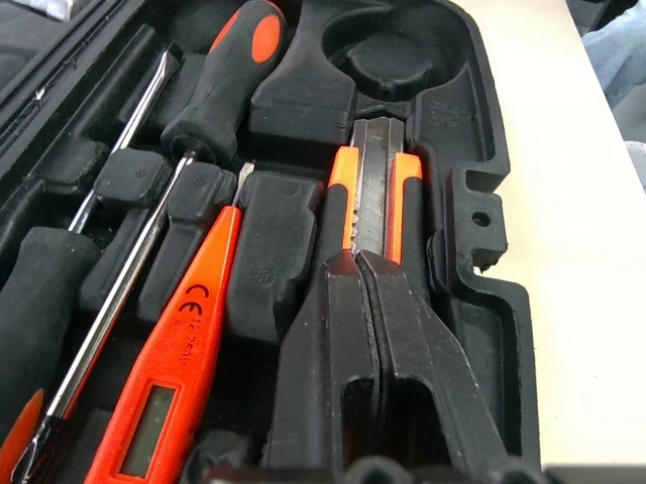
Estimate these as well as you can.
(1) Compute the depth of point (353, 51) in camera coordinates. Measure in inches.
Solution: 6.3 inches
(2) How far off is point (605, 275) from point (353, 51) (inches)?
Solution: 4.9 inches
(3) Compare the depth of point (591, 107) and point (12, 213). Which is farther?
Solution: point (591, 107)
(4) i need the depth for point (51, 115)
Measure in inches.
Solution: 4.6 inches
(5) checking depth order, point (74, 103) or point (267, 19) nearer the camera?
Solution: point (74, 103)
